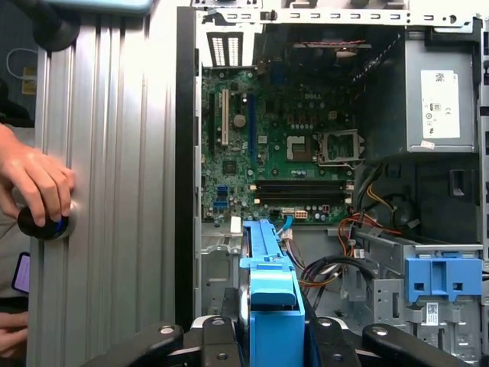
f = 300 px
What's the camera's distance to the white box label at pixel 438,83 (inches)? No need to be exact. ~13 inches
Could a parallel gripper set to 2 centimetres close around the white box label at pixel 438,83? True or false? false
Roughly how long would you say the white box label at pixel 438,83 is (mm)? ~77 millimetres
